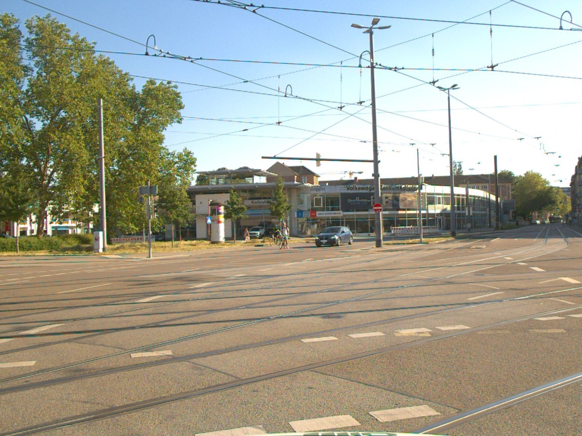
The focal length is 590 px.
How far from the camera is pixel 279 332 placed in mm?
8529

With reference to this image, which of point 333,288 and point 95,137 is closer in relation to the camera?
point 333,288

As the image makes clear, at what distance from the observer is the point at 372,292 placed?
1314cm

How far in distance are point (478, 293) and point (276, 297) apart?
14.4ft

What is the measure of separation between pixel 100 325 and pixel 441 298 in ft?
21.1

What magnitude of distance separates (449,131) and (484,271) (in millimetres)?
42341

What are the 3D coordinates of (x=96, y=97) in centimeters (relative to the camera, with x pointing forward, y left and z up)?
(5080, 1650, 975)

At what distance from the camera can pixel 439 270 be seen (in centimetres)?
1881

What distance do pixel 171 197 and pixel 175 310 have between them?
37.7 m

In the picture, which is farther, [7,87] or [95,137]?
[95,137]

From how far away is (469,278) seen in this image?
1550 cm

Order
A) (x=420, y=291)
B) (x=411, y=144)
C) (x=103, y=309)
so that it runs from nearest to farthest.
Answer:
(x=103, y=309), (x=420, y=291), (x=411, y=144)

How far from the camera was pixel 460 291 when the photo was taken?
503 inches

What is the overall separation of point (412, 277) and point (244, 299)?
19.3 ft

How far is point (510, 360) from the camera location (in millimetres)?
6332

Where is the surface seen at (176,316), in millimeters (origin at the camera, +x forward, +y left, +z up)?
(10582, 2040, -1678)

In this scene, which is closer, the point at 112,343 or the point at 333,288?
the point at 112,343

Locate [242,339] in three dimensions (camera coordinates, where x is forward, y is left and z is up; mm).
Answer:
(8122, 662, -1586)

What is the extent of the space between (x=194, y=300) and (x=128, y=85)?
5580 centimetres

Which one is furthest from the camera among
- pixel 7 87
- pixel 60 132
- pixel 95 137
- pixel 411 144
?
pixel 60 132

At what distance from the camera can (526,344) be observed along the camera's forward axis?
705 cm

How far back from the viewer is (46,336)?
29.8 ft

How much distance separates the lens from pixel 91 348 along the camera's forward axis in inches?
312
